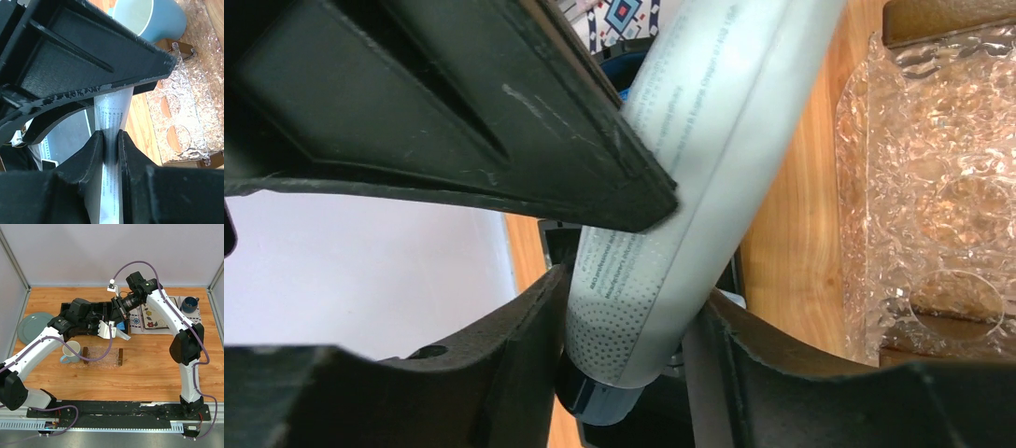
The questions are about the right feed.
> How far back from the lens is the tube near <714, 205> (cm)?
8.6 cm.
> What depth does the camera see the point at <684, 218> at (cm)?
8.7 cm.
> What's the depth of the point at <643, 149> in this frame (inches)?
3.2 in.
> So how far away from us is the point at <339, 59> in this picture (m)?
0.071 m.
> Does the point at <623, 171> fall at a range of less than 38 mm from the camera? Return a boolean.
False
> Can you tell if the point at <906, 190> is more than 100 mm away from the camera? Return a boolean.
True
